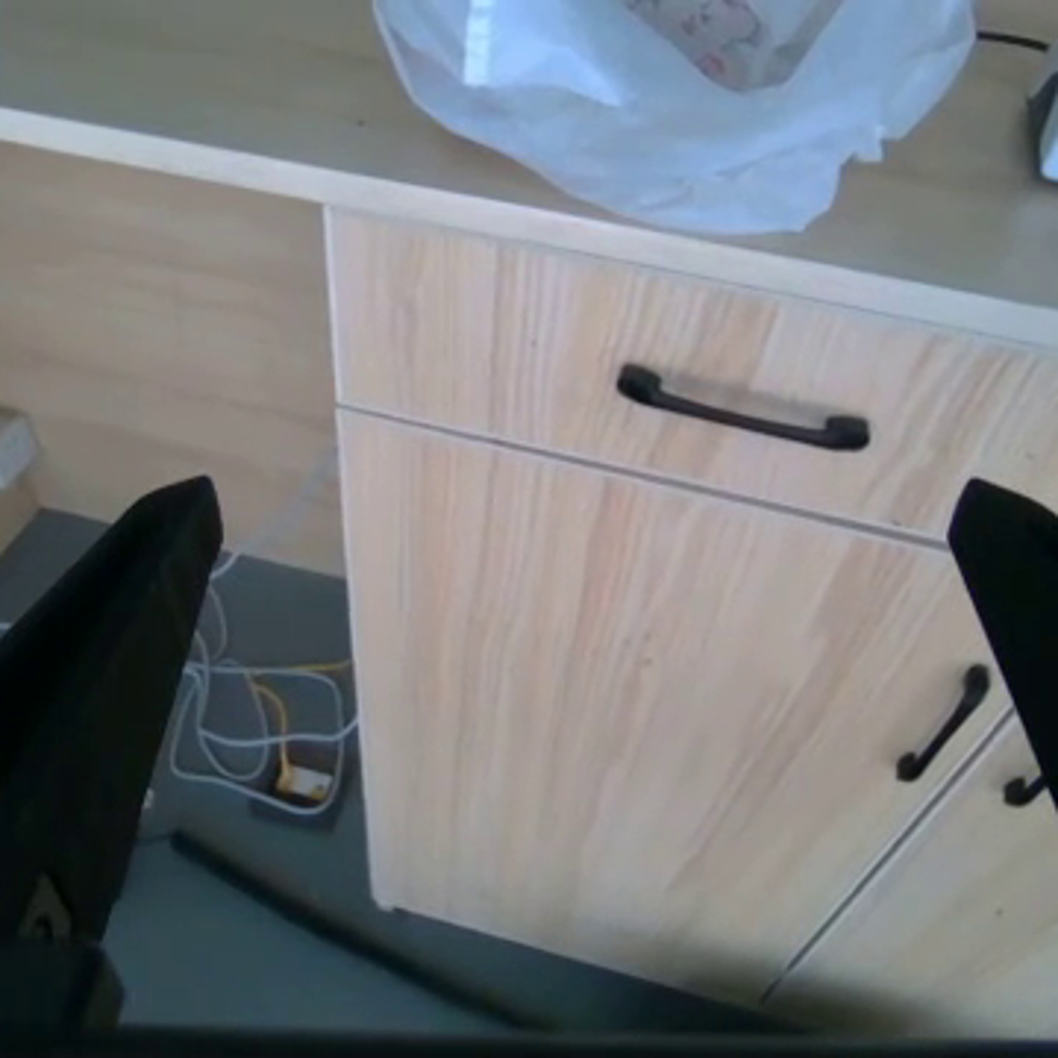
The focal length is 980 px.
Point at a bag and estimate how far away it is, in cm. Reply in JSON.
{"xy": [689, 107], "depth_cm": 37.6}
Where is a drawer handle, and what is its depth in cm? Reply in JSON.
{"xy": [839, 436], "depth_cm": 48.9}
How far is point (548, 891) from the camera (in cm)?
98.7
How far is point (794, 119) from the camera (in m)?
0.398
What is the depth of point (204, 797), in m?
1.254
